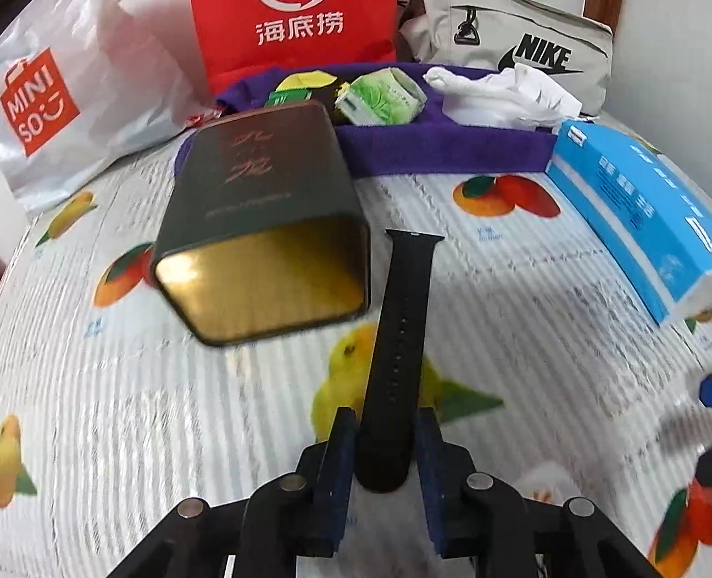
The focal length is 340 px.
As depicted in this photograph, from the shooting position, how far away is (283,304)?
0.444 feet

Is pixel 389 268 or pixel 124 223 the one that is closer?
pixel 389 268

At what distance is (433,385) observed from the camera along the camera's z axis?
0.435 feet

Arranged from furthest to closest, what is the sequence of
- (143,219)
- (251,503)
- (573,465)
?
(143,219) → (573,465) → (251,503)

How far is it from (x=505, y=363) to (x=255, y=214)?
0.119 meters

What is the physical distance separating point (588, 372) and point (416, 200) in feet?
0.475

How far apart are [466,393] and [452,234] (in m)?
0.098

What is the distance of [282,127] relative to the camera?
0.152m

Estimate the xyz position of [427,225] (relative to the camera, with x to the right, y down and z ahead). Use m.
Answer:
(0.042, -0.038, 0.195)

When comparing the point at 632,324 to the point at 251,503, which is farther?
the point at 632,324

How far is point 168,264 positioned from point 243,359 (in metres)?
0.059

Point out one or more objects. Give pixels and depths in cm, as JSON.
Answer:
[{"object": "glossy metal tin", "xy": [263, 237], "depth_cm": 10.7}, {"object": "shiny plastic tablecloth", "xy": [527, 292], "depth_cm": 16.3}, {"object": "matt rubbery watch strap", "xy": [398, 347], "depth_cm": 14.2}, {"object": "purple tray", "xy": [445, 141], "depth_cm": 21.4}]

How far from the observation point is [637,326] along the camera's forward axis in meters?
0.145

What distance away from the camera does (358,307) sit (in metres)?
0.149

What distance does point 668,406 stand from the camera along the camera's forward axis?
4.34 inches

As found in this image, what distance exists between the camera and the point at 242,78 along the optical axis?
0.325 metres

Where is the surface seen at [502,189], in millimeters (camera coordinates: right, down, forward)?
(104, -76, 223)

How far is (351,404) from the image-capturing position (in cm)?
12.9
